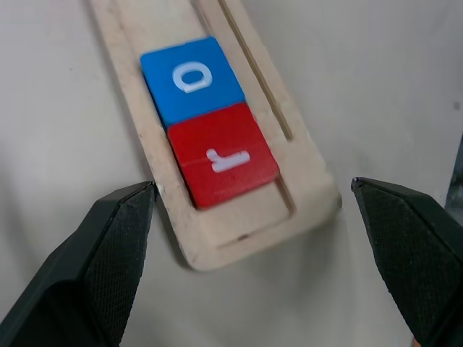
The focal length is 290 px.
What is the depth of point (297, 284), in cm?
9.8
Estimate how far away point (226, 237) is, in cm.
9.7
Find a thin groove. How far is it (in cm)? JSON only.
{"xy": [273, 105], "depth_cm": 11.4}
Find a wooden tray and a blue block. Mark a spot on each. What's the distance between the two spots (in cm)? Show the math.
Wooden tray: at (222, 234), depth ≈ 9.7 cm
Blue block: at (192, 81), depth ≈ 10.3 cm
Offset in the image plane ≈ 5.5 cm
Depth offset = 10.3 - 9.7 = 0.6 cm
Total distance = √(offset in the image plane² + depth offset²) = √(5.5² + 0.6²) = 5.5 cm
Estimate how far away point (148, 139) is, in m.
0.101
